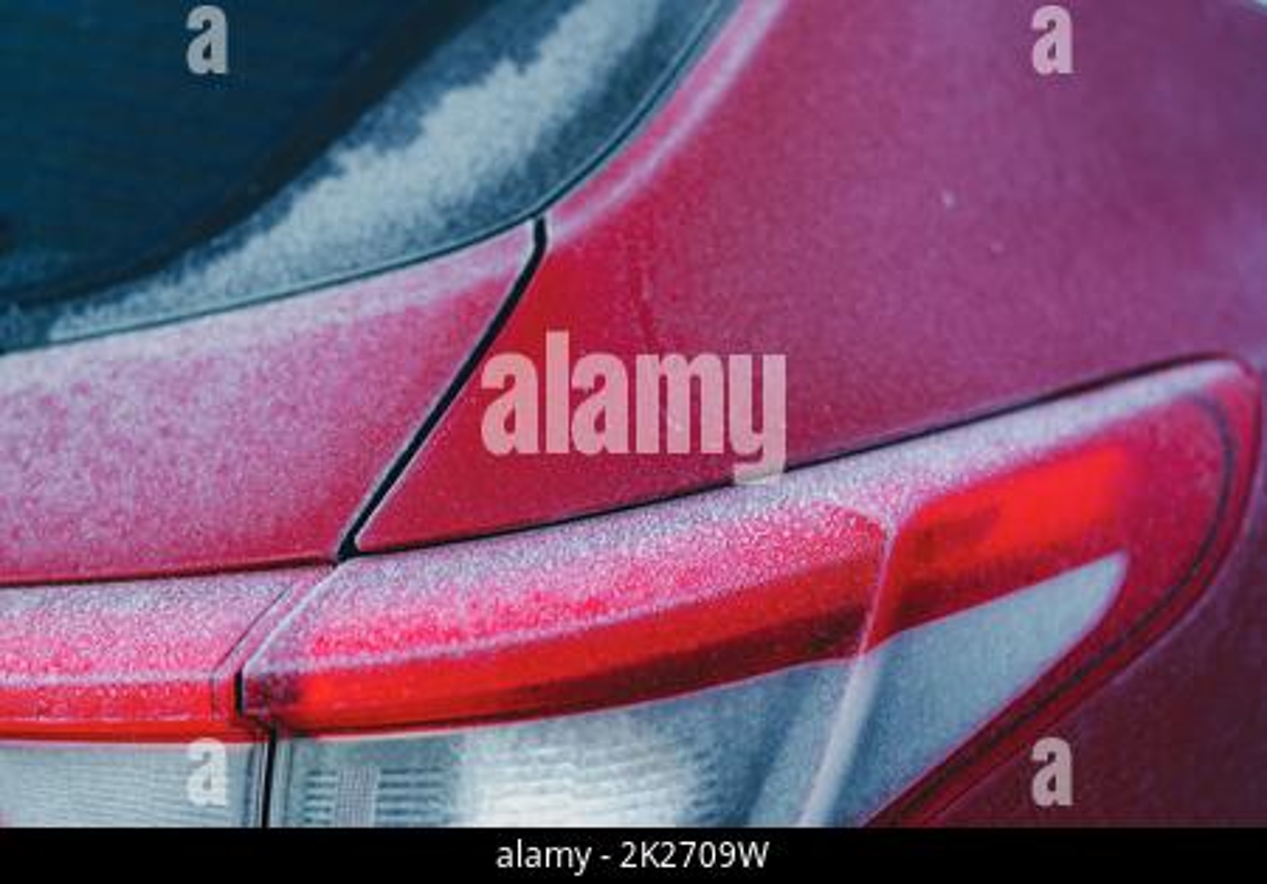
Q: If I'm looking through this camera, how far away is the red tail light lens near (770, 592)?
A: 24.5 in
